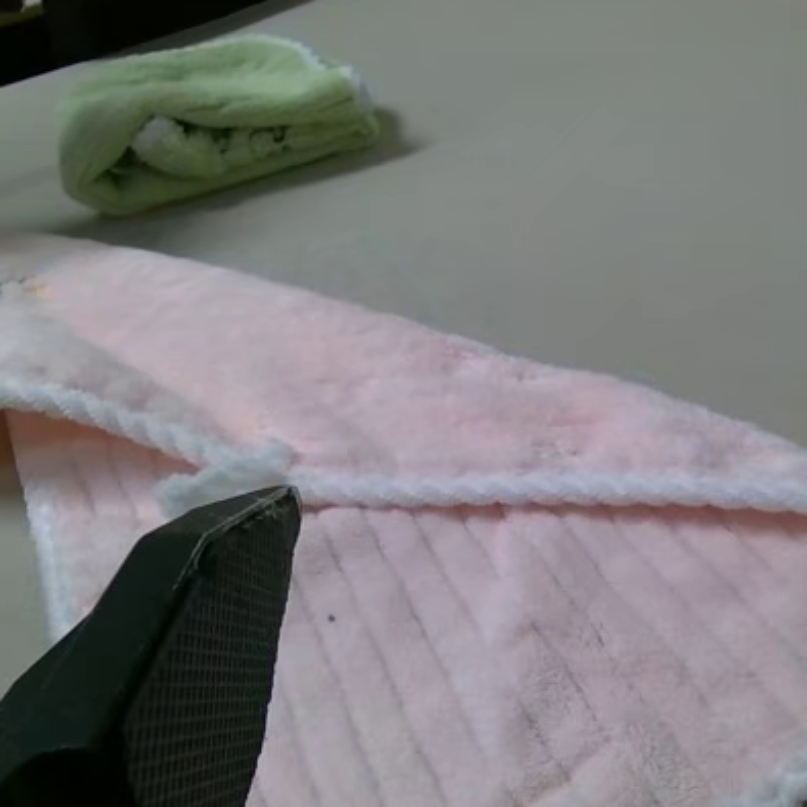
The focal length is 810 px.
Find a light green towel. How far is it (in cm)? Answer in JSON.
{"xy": [164, 127], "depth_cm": 42.0}
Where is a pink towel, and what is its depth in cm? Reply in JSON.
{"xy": [581, 652], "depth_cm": 19.1}
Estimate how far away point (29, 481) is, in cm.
27.6
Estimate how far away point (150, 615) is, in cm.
6.6
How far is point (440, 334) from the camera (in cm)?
31.0
